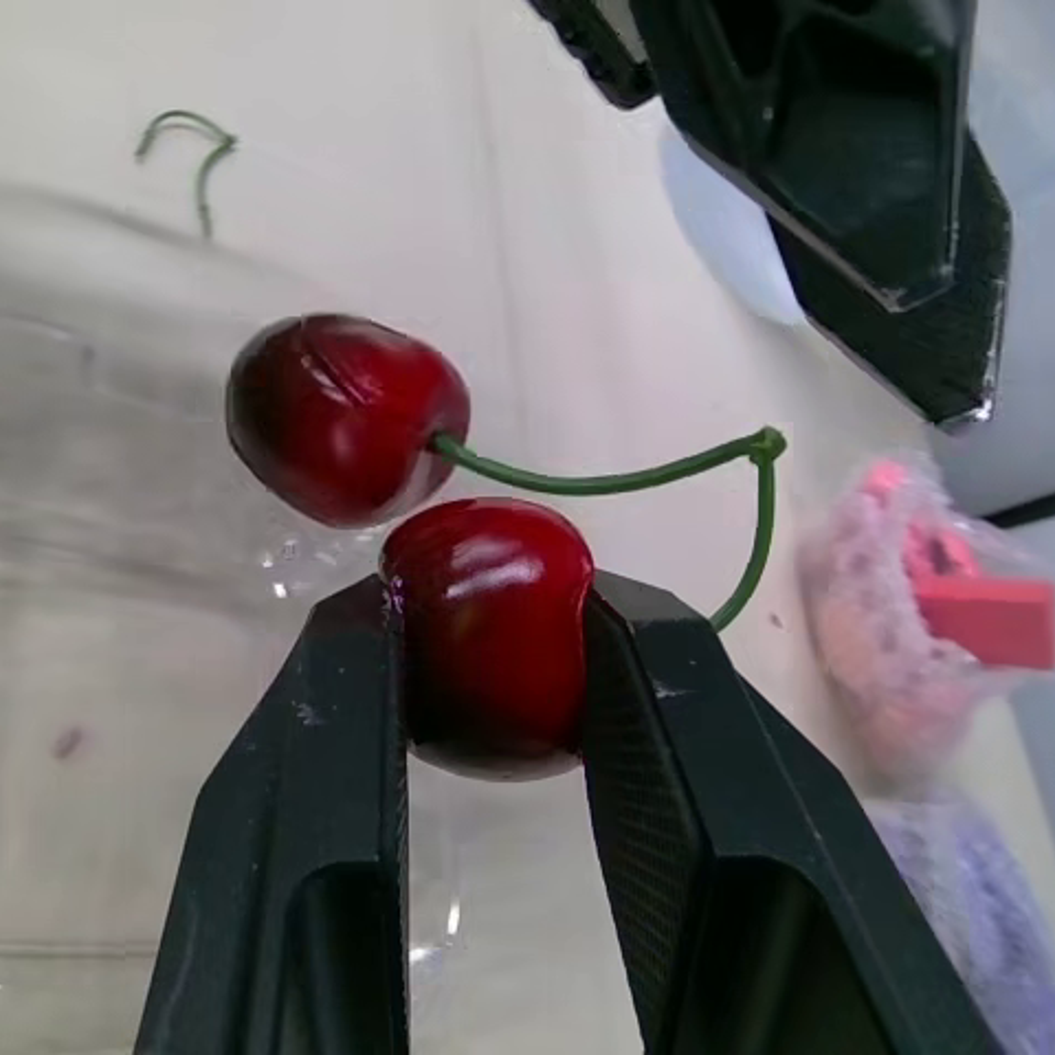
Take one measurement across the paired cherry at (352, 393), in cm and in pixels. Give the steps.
Physical span ≈ 2.6 cm
Opposite edges: (304, 513), (379, 326)
Span in the image = √((379 − 304)² + (513 − 326)²) = 201 px
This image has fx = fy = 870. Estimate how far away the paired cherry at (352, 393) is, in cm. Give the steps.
Distance = focal length × physical span / span in the image = 870 × 2.6 / 201 = 11.3 cm
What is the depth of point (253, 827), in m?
0.062
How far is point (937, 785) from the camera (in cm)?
45.4
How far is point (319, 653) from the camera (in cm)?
7.6
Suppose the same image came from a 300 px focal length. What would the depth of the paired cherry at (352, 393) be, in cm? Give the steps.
Distance = focal length × physical span / span in the image = 300 × 2.6 / 201 = 3.9 cm
